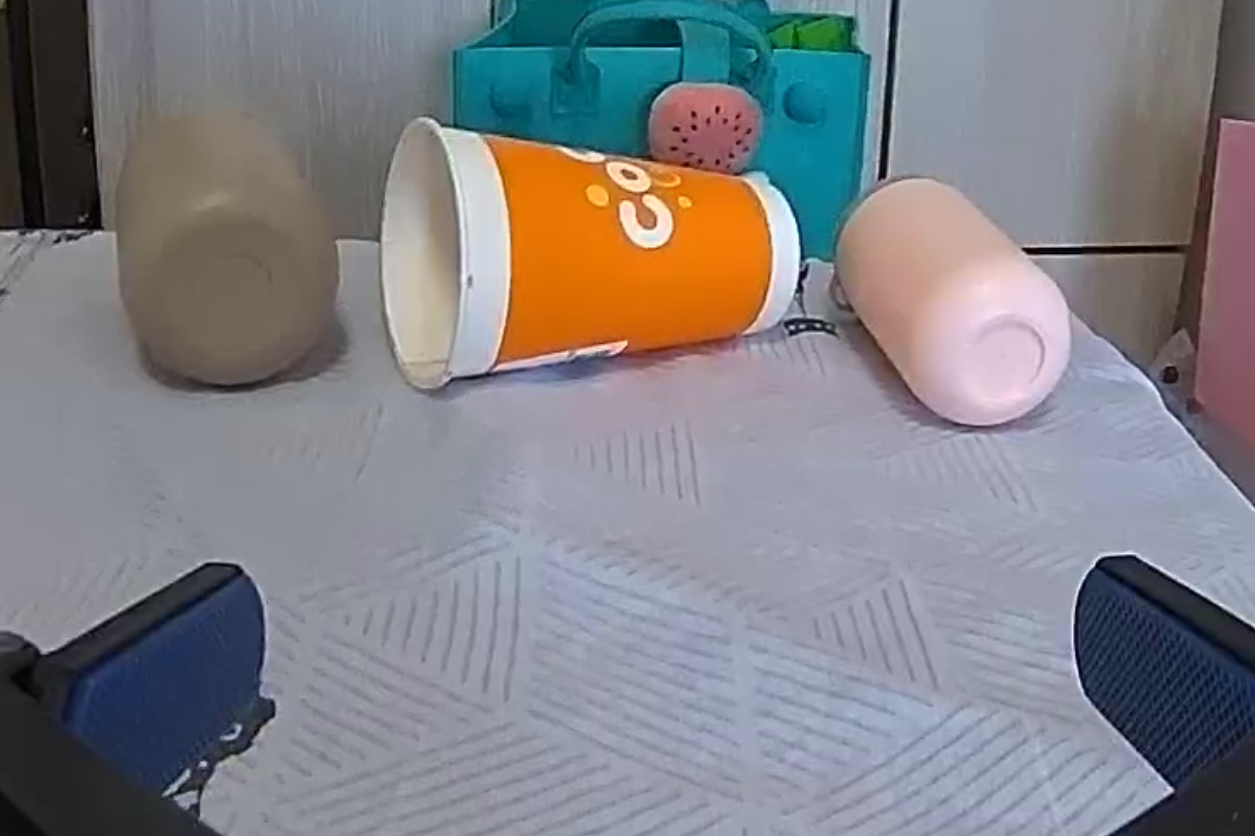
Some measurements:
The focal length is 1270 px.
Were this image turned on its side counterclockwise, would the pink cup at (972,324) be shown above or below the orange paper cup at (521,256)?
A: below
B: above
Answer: B
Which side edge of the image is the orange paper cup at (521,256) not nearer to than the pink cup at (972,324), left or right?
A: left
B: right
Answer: B
